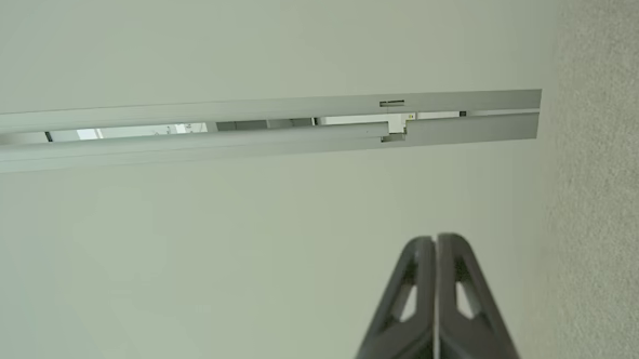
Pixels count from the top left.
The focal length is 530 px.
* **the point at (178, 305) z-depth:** 93.2 cm.
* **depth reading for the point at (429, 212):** 81.7 cm.
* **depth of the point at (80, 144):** 79.6 cm.
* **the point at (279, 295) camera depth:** 91.2 cm.
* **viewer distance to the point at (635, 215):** 23.7 cm.
